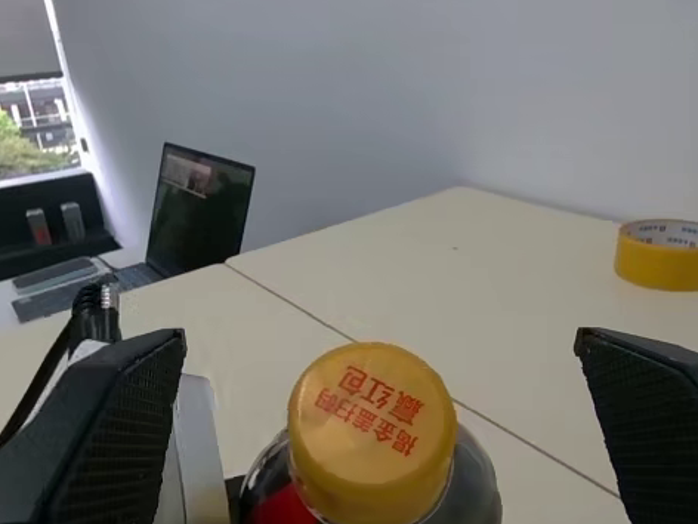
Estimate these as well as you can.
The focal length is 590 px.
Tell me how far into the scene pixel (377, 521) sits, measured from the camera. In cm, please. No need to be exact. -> 11
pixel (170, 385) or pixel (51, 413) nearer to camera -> pixel (51, 413)
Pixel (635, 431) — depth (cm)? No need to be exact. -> 9
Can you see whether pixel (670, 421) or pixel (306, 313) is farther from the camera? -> pixel (306, 313)
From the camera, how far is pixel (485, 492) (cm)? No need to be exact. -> 13
